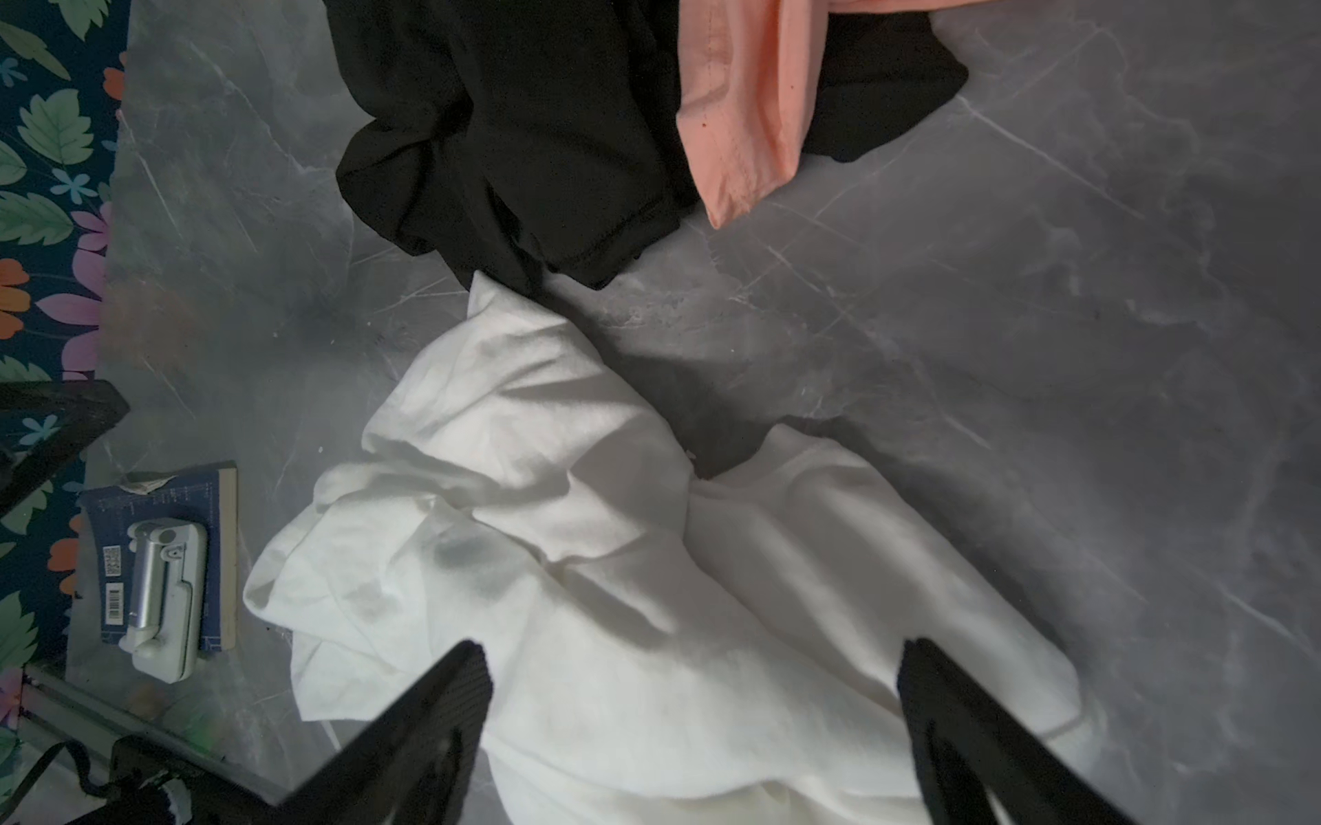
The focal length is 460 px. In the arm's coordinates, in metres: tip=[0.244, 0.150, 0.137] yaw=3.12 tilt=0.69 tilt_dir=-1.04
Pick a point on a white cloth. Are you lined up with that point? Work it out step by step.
White cloth: pixel (690, 620)
Where the gripper would land if lowered vertically: (764, 577)
Gap right in the picture ~ -0.015 m
Gap up in the picture ~ -0.006 m
Picture right, in the arm's axes = (cos(yaw), sin(yaw)) = (cos(3.12), sin(3.12)) = (-1.000, 0.022)
Picture up, in the arm's axes = (-sin(yaw), cos(yaw)) = (-0.022, -1.000)
Move = gap right * picture right + gap up * picture up = -0.015 * (-1.000, 0.022) + (-0.006) * (-0.022, -1.000) = (0.015, 0.006) m
Goal = tip + move = (0.244, 0.150) + (0.015, 0.006) = (0.259, 0.156) m
Length of the move = sqrt(0.015**2 + 0.006**2) = 0.016 m
Lined up (within 0.02 m)? 0.016 < 0.02, so yes
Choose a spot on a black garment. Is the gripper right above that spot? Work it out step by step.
Black garment: pixel (516, 161)
Where the gripper would land if lowered vertically: (764, 577)
Gap right in the picture ~ -0.083 m
Gap up in the picture ~ 0.141 m
Picture right, in the arm's axes = (cos(yaw), sin(yaw)) = (cos(3.12), sin(3.12)) = (-1.000, 0.022)
Picture up, in the arm's axes = (-sin(yaw), cos(yaw)) = (-0.022, -1.000)
Move = gap right * picture right + gap up * picture up = -0.083 * (-1.000, 0.022) + 0.141 * (-0.022, -1.000) = (0.080, -0.143) m
Goal = tip + move = (0.244, 0.150) + (0.080, -0.143) = (0.324, 0.007) m
Length of the move = sqrt(0.080**2 + (-0.143)**2) = 0.164 m
Lined up (within 0.02 m)? 0.164 >= 0.02, so no
